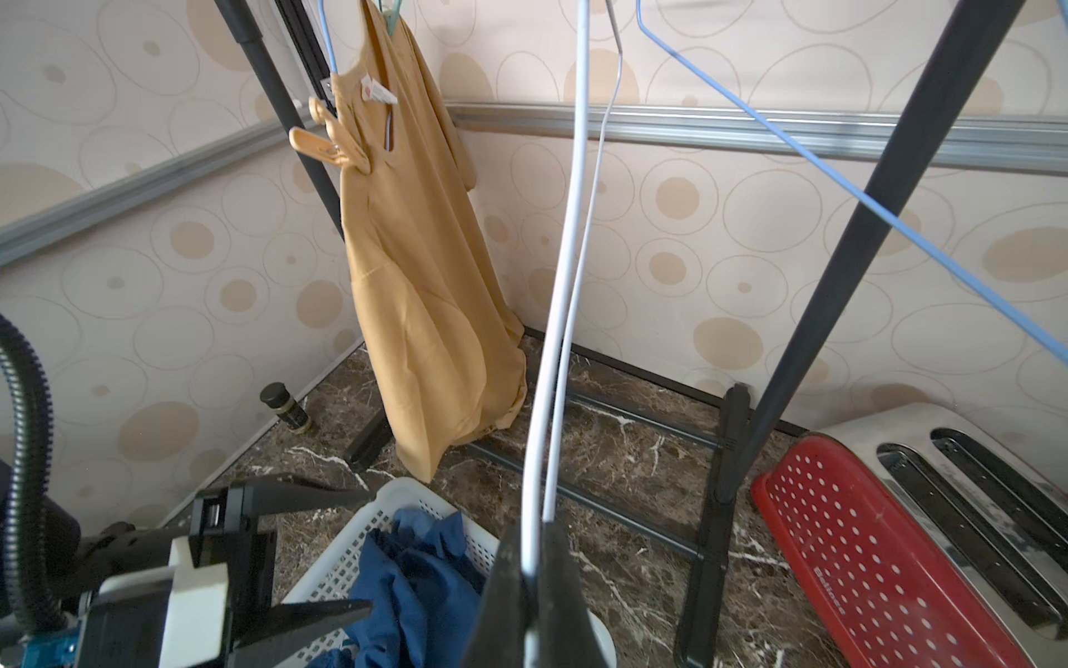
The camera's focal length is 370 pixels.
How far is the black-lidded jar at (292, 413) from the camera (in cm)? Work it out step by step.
True size ≈ 11.0 cm
Edges: (266, 385), (308, 429)
Size in the image = √((308 − 266)² + (429 − 385)²) = 61 px
Depth = focal length × true size ÷ size in the image = 370 × 11.0 ÷ 61 = 66.7 cm
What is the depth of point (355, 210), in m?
0.264
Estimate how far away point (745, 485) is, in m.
0.557
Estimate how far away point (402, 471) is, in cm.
64.2
